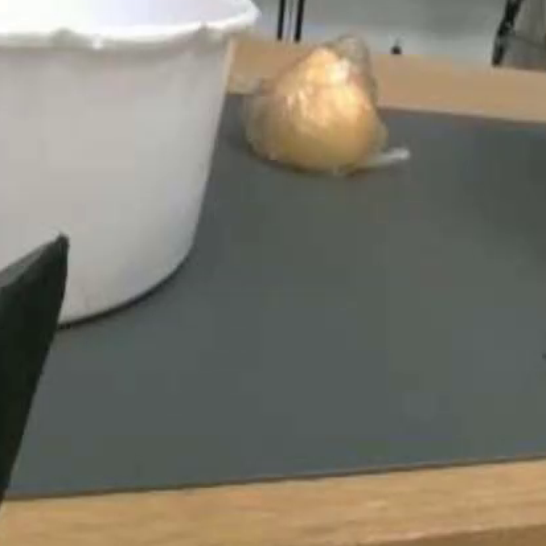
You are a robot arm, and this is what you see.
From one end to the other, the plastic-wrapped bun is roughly 8.9 cm.
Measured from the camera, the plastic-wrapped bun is 42.5 cm away.
